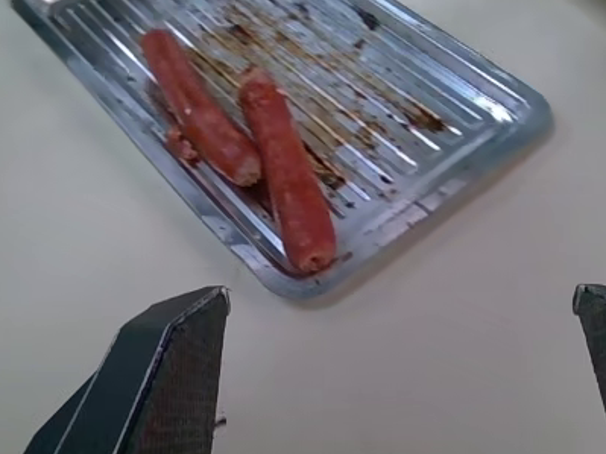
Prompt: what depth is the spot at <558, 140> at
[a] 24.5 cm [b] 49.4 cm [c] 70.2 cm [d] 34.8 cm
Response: [a] 24.5 cm

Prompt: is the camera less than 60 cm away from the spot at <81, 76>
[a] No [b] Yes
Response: [b] Yes

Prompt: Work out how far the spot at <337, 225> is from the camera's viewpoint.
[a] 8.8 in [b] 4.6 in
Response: [a] 8.8 in

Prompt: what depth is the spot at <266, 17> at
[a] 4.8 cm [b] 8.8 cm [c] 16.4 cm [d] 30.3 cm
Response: [d] 30.3 cm

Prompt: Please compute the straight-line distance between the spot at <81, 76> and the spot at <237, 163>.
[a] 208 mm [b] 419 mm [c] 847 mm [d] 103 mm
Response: [d] 103 mm

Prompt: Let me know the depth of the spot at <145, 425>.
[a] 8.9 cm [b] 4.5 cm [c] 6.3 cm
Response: [c] 6.3 cm

